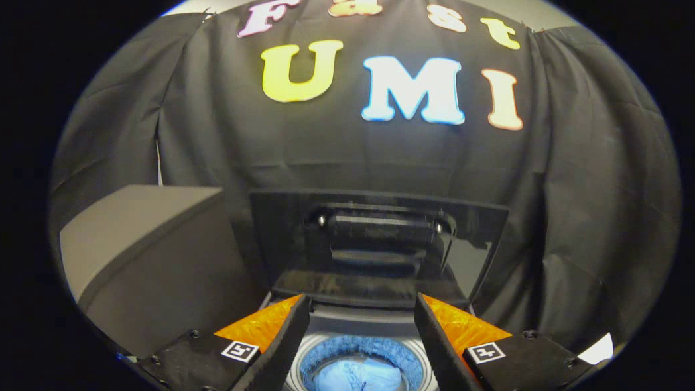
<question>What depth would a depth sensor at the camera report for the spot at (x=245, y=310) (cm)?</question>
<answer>34.3cm</answer>
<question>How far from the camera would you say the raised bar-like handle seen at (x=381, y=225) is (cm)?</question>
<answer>25.3cm</answer>
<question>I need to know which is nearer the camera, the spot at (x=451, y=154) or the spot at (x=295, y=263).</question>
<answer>the spot at (x=295, y=263)</answer>
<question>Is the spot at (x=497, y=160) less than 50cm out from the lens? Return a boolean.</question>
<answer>false</answer>
